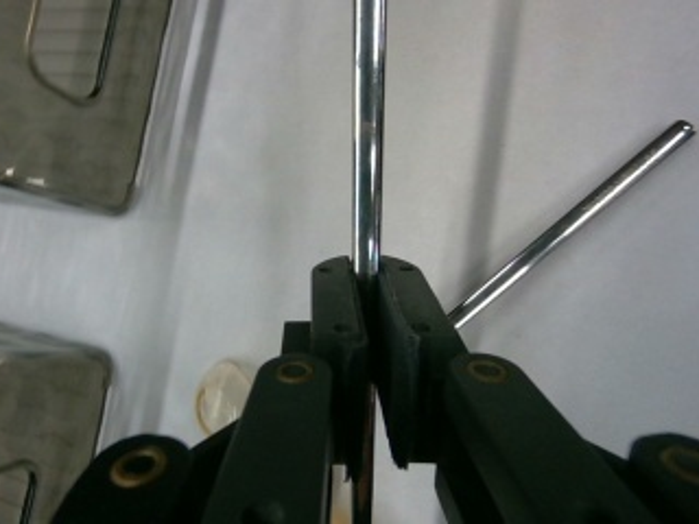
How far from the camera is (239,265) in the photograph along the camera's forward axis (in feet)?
0.59

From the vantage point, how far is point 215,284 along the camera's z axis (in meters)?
0.18

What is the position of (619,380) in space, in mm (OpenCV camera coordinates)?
(82, 36, 148)

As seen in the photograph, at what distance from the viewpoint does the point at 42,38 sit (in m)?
0.14

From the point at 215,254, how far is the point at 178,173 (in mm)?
38

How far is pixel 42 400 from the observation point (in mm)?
152

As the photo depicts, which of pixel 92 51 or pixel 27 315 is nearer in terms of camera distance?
pixel 92 51

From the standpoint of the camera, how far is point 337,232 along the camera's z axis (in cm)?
17.2

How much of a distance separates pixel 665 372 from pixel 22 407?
198mm

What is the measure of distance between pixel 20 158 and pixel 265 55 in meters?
0.10

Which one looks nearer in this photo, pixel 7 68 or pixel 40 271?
pixel 7 68

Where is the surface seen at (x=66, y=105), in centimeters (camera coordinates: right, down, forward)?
(-9.4, -5.2, 15.2)

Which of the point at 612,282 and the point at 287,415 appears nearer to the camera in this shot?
the point at 287,415

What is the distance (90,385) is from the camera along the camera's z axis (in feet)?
0.57

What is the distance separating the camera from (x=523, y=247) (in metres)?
0.16

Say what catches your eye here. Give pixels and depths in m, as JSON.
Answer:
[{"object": "thin metal rod", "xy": [368, 132], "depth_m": 0.090}]

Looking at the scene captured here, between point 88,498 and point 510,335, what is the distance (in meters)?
0.13

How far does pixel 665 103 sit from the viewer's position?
15.2 centimetres
